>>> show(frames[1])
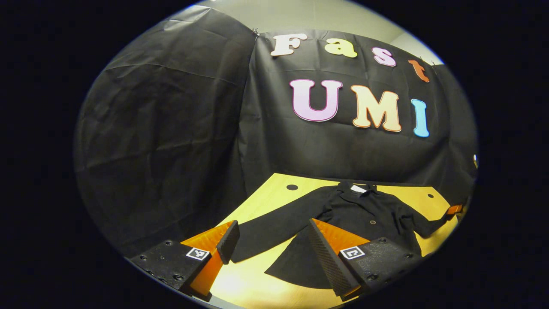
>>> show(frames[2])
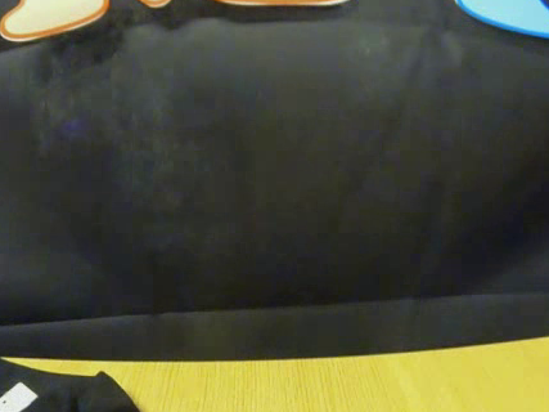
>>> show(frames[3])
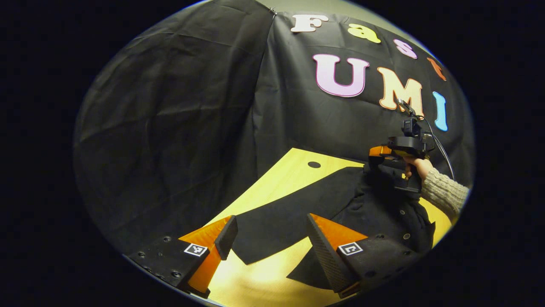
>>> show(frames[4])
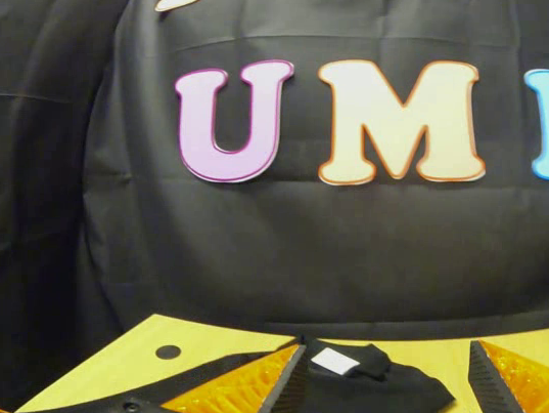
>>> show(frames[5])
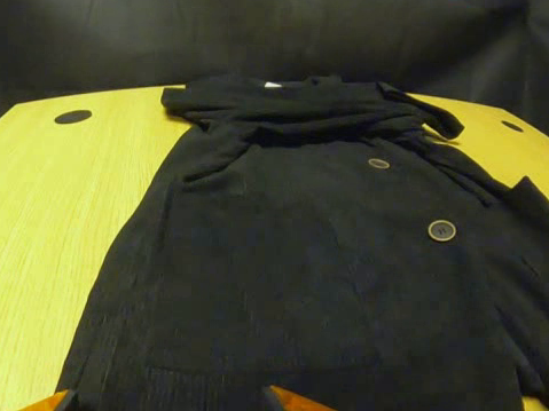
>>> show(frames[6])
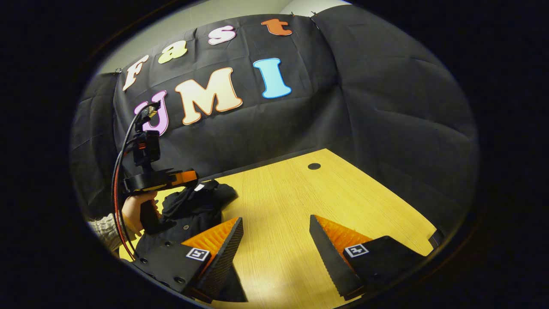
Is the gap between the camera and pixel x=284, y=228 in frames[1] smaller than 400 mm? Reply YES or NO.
YES

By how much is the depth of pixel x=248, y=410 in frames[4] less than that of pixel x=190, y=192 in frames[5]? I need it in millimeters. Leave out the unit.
153

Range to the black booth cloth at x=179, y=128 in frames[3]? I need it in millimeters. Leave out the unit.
361

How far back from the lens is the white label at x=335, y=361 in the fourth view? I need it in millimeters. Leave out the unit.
498

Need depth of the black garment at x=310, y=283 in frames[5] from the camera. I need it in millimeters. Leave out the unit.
192

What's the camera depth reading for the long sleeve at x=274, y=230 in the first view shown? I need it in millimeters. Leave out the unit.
302

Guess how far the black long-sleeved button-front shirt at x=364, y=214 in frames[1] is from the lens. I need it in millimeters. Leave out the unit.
319

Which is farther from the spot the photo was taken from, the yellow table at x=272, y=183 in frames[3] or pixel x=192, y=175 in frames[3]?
pixel x=192, y=175 in frames[3]

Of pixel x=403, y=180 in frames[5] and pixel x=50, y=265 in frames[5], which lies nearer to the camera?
pixel x=50, y=265 in frames[5]

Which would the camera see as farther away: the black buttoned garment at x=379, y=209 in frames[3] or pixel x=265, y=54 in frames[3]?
pixel x=265, y=54 in frames[3]

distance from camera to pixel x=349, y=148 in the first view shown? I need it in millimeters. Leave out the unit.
683

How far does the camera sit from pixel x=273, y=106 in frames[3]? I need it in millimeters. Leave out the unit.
796

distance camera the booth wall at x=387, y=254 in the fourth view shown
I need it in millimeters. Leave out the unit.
684

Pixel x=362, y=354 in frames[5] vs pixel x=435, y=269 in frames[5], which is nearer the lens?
pixel x=362, y=354 in frames[5]

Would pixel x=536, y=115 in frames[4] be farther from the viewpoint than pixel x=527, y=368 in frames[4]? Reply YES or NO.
YES

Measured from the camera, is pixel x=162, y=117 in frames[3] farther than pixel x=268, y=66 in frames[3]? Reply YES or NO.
NO

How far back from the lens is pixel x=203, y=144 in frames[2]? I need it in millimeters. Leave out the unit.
427

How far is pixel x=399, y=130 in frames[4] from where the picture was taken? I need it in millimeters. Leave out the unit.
660

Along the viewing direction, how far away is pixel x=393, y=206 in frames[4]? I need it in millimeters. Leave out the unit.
672

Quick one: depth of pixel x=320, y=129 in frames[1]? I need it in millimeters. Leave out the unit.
727

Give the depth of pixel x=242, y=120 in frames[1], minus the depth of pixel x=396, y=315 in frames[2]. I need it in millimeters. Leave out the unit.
384

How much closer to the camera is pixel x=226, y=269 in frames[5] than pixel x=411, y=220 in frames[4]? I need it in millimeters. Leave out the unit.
470

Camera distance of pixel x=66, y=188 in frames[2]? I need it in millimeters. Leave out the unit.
417

